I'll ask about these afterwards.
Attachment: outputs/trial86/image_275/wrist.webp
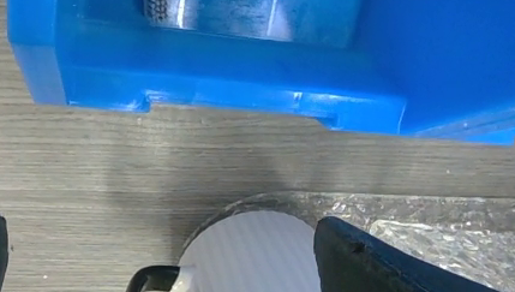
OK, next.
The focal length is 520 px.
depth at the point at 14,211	24.4 centimetres
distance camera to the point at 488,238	31.8 centimetres
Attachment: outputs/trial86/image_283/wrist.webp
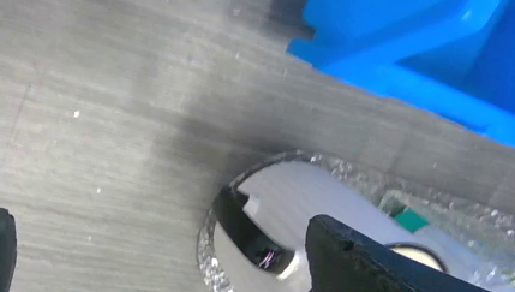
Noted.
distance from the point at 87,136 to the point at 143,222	6.3 centimetres
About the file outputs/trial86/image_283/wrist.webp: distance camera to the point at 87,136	25.5 centimetres
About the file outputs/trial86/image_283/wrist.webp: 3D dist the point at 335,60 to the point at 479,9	6.0 centimetres
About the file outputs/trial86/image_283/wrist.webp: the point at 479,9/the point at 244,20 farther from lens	The point at 244,20
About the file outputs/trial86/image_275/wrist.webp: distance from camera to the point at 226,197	27.2 centimetres
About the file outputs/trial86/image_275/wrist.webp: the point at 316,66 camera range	22.0 centimetres
